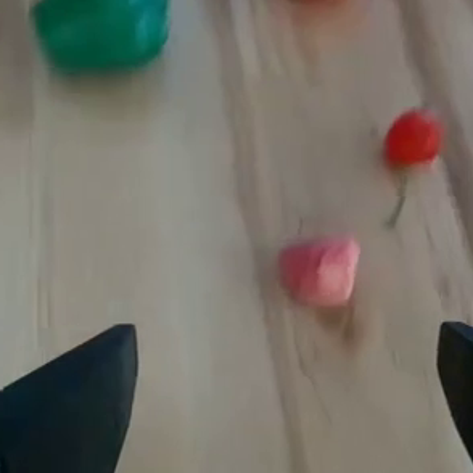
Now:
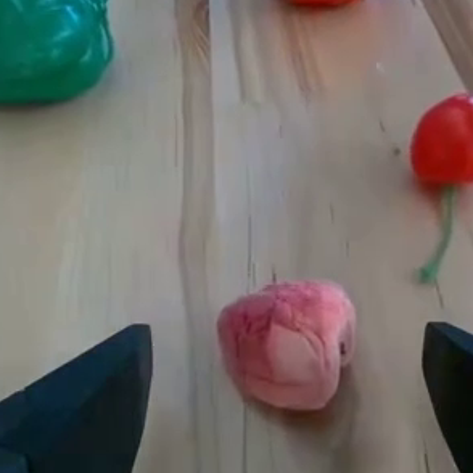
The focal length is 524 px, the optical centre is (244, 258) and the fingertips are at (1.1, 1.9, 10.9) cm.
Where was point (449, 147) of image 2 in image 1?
[410, 147]
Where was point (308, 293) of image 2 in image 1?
[339, 246]
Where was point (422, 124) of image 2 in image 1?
[394, 126]
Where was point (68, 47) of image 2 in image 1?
[141, 34]
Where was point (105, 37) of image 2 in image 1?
[164, 21]
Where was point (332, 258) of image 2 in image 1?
[336, 209]
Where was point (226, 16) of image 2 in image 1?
out of view
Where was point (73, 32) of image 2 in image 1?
[146, 22]
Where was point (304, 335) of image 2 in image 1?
[338, 268]
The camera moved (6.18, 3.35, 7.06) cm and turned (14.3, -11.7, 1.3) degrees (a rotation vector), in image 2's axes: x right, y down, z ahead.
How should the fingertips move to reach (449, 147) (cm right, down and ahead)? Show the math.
In image 1: (410, 147)
Lens distortion: small
Corrected for the turn = (410, 147) rotated by (-14.3, 11.7, -1.3) degrees = (531, 271)
Shift in y = 271 - 147 = 124 px
Pixels from centre = 271 - 258 = 13 px
Depth = (focal length · move down - pixels from centre · move ahead) / shift = (524 · 3.35 - 13 · 7.06) / 124 = (1755.4 - 91.78) / 124 = 1663.62 / 124 = 13.4 cm
Right of the camera = (x - centre x) · depth / focal length = (449 - 244) · 13.4 / 524 = 5.2 cm
Down from the camera = (y - centre y) · depth / focal length = (147 - 258) · 13.4 / 524 = -2.8 cm
Offset = (right, down, depth) - fingertips = (5.2, -2.8, 13.4) - (1.1, 1.9, 10.9) = (4.1, -4.7, 2.5) cm
Would the fingertips close on that exact spot? no
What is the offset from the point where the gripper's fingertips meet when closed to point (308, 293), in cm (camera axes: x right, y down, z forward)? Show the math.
In image 1: (339, 246)
Lens distortion: small
Corrected for the turn = (339, 246) rotated by (-14.3, 11.7, -1.3) degrees = (461, 379)
Shift in x = 461 - 308 = 153 px
Pixels from centre = 461 - 244 = 217 px
Depth = (focal length · move right - pixels from centre · move ahead) / shift = (524 · 6.18 - 217 · 7.06) / 153 = (3238.32 - 1532.02) / 153 = 1706.3 / 153 = 11.2 cm
Right of the camera = (x - centre x) · depth / focal length = (308 - 244) · 11.2 / 524 = 1.4 cm
Down from the camera = (y - centre y) · depth / focal length = (293 - 258) · 11.2 / 524 = 0.7 cm
Offset = (right, down, depth) - fingertips = (1.4, 0.7, 11.2) - (1.1, 1.9, 10.9) = (0.3, -1.2, 0.3) cm
Would the fingertips close on that exact spot? maybe
